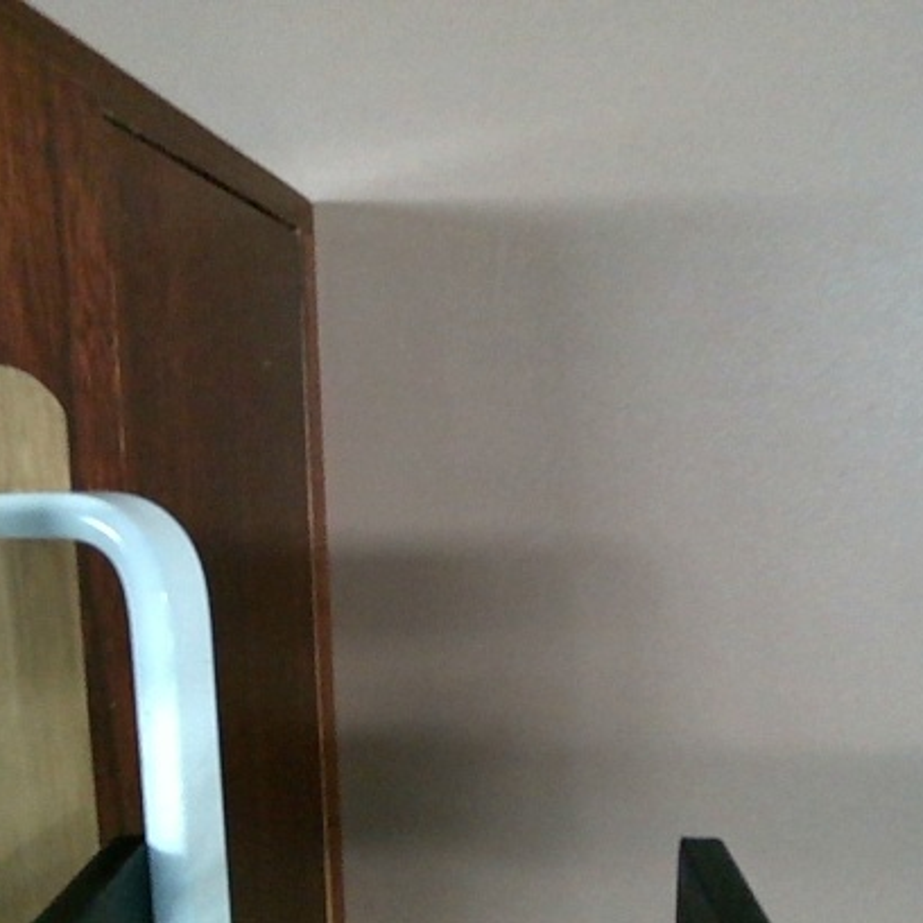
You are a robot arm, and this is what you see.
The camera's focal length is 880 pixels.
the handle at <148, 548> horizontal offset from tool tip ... 43 mm to the left
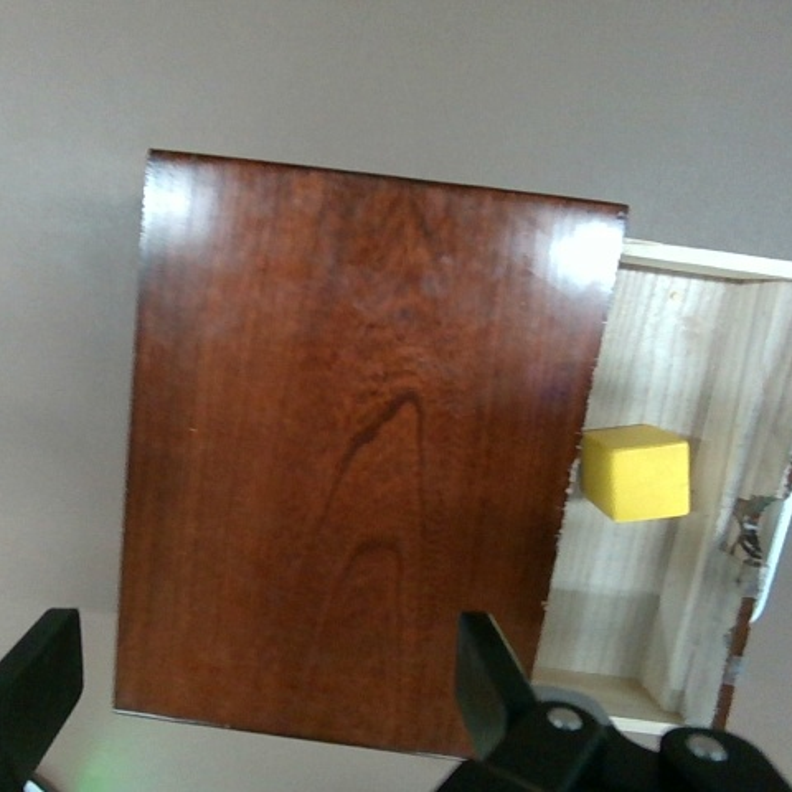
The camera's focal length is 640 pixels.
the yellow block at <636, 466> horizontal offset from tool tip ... 216 mm to the right
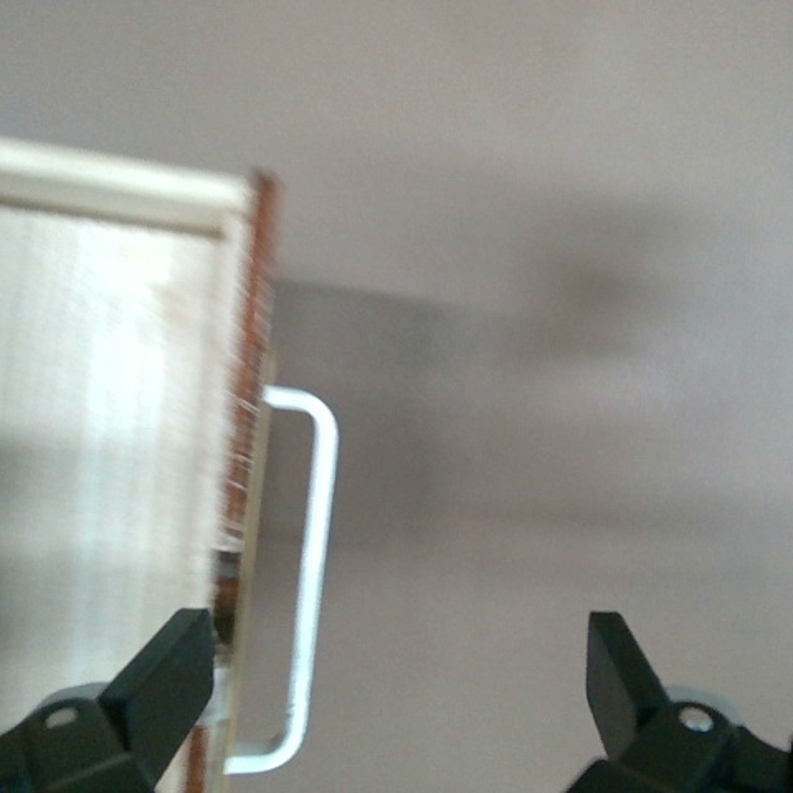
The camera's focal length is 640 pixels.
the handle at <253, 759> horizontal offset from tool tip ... 69 mm to the left
